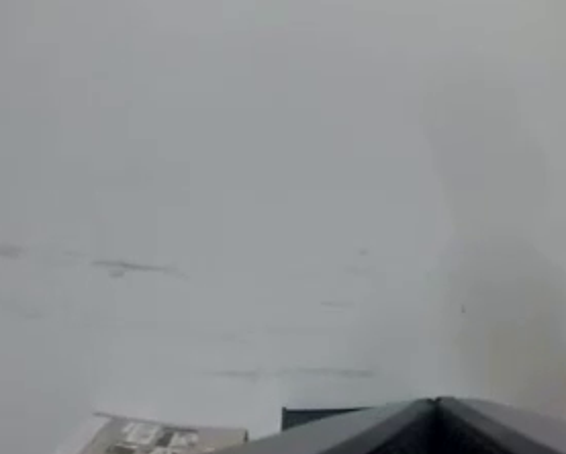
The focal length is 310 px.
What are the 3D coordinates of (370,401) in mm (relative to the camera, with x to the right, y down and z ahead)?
(128, 296, 462)

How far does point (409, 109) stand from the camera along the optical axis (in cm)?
50.0

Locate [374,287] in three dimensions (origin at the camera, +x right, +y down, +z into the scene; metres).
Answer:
(0.144, 0.098, 0.480)

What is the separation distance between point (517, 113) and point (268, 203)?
1.720 ft

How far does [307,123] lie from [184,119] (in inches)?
7.63

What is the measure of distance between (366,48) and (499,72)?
28.7 centimetres

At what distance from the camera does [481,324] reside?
0.462 m

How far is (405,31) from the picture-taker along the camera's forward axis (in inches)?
20.13

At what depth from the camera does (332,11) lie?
1.703 feet

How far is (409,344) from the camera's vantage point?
0.468 m

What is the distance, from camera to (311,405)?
469mm

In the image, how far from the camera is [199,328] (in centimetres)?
48.9

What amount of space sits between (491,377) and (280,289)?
1.418ft

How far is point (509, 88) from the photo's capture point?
1.619 ft

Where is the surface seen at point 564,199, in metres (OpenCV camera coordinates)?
(0.583, -0.076, 0.468)

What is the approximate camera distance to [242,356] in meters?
0.482

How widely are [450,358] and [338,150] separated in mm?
418

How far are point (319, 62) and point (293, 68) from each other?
4.6cm
